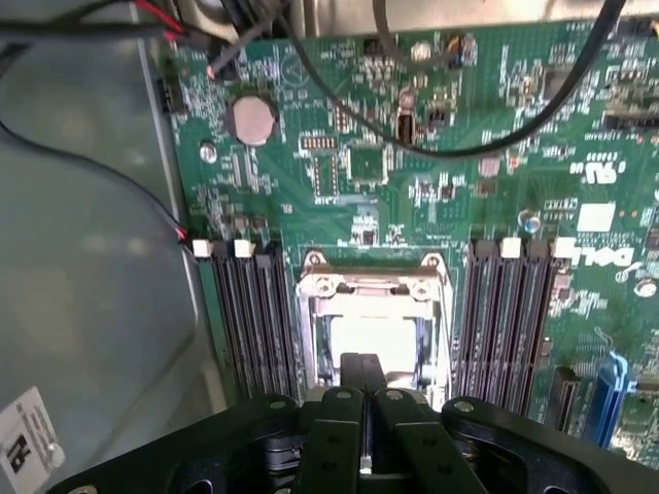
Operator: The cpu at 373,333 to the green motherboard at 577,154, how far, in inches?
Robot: approximately 5 in
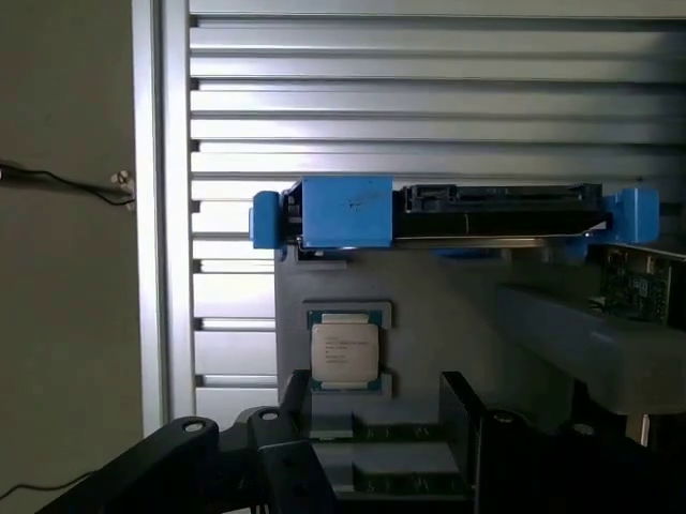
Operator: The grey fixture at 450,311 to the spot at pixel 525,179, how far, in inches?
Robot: approximately 4 in
